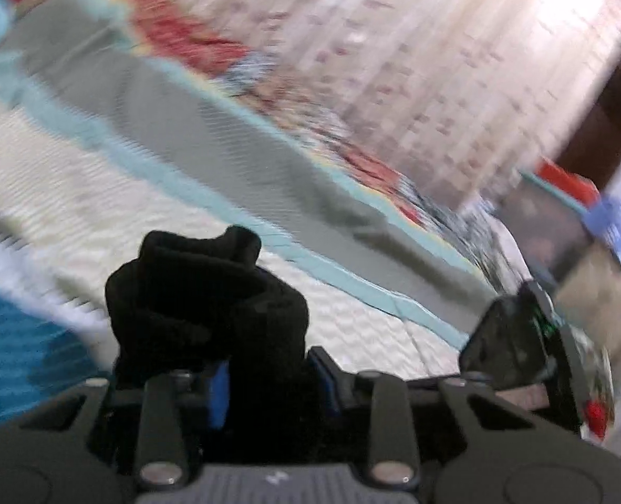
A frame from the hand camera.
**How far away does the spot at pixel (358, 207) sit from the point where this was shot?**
About 830 mm from the camera.

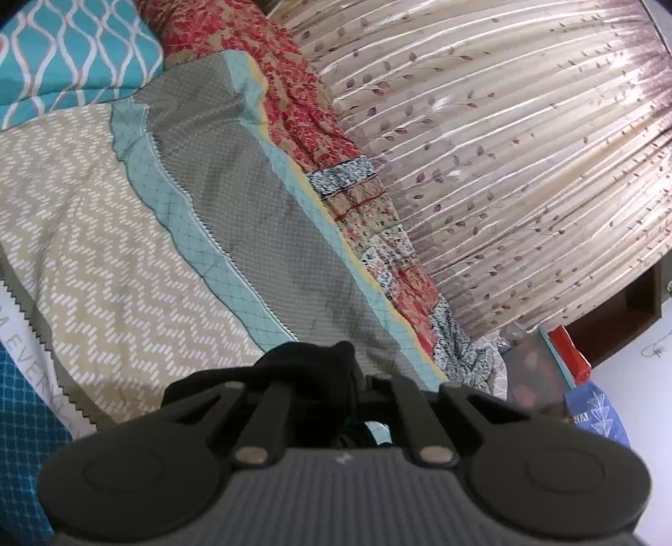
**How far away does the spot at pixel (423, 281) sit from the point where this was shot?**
About 1231 mm from the camera.

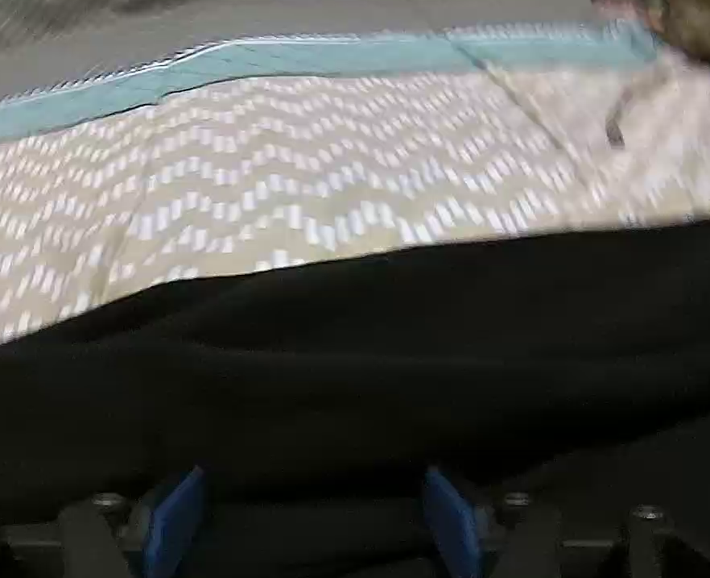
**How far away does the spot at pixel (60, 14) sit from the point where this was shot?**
About 543 mm from the camera.

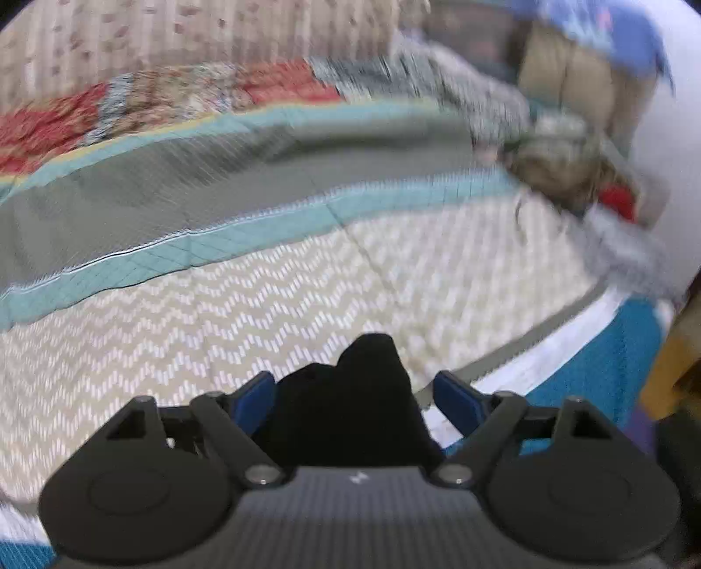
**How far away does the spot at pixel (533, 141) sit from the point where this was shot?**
About 573 mm from the camera.

